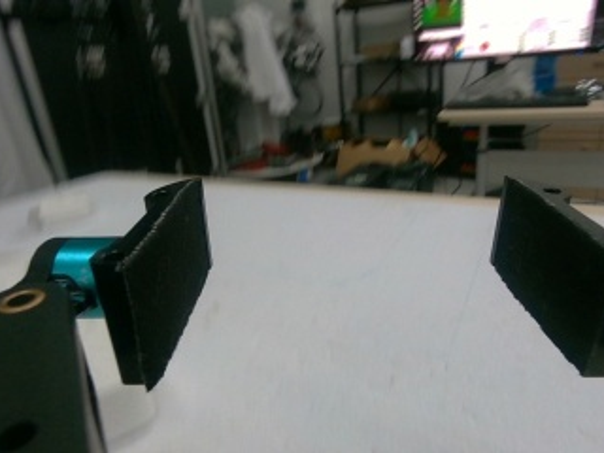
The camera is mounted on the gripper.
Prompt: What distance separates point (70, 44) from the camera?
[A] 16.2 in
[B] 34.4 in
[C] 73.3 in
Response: C

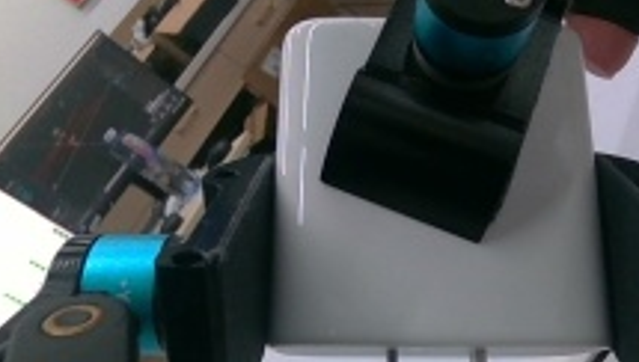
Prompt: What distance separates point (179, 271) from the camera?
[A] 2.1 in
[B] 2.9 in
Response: B

